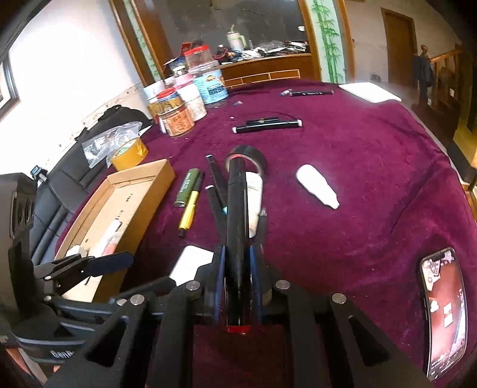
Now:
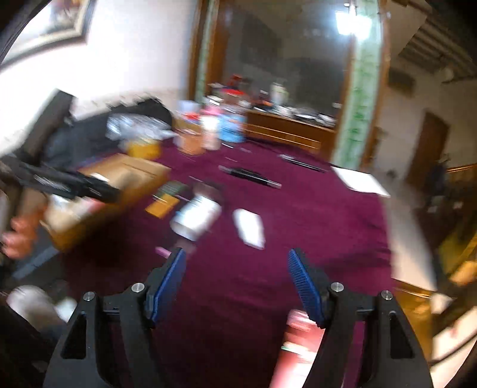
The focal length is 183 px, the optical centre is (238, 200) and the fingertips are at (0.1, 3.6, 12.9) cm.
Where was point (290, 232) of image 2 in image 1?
[350, 171]
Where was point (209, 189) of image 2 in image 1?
[235, 160]
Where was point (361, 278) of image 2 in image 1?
[444, 197]
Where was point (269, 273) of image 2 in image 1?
[370, 232]
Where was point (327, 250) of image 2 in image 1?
[399, 176]
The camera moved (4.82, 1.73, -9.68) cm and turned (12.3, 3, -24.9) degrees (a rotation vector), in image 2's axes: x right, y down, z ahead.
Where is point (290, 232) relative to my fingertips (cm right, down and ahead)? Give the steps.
Same point in image 1: (350, 171)
Lens distortion: too large to triangulate
Depth: about 32.8 cm
Right of the camera: about 9.7 cm
Down from the camera: about 5.9 cm
Offset = (right, down, depth) - fingertips = (9.7, 5.9, 32.8) - (0.1, 3.6, 12.9) = (9.6, 2.3, 19.9) cm
If I closed now, would that point be between the fingertips? no
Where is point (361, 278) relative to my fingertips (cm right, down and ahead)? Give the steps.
Same point in image 1: (444, 197)
Lens distortion: too large to triangulate
Depth: about 23.1 cm
Right of the camera: about 20.3 cm
Down from the camera: about 12.9 cm
Offset = (right, down, depth) - fingertips = (20.3, 12.9, 23.1) - (0.1, 3.6, 12.9) = (20.2, 9.3, 10.2) cm
If I closed now, would that point be between the fingertips? no
